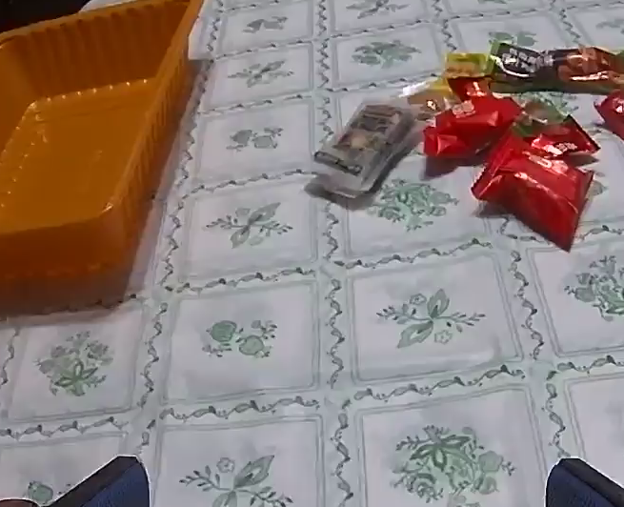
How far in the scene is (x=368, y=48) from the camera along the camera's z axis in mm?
557

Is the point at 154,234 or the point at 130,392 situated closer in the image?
the point at 130,392

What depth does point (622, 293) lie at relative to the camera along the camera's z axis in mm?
349

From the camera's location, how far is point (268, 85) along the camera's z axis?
0.546m

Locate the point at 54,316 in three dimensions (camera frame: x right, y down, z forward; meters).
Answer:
(-0.160, 0.038, 0.421)

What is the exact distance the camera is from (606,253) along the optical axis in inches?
14.52

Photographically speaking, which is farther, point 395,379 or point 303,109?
point 303,109

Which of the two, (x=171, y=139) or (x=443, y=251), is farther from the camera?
(x=171, y=139)

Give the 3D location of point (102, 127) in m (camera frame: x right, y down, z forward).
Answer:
(-0.169, -0.103, 0.554)

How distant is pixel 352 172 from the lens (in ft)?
1.392

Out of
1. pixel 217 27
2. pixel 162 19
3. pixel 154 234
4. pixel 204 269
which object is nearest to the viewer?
pixel 204 269

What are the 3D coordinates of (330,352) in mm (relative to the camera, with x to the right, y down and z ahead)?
(9, 50, 360)

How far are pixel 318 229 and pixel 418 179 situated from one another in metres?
0.071

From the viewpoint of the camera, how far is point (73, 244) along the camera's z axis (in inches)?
16.19

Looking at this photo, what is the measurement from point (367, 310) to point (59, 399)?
17.7cm

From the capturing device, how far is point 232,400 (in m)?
0.351

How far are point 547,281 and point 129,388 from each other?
23.0cm

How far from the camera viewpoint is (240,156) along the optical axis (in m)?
0.489

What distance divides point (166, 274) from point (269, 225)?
0.227ft

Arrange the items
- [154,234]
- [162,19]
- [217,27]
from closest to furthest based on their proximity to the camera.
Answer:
[154,234] → [162,19] → [217,27]

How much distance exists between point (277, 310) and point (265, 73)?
24.5 cm

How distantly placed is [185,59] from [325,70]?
11.2 centimetres

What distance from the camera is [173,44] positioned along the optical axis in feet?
1.612
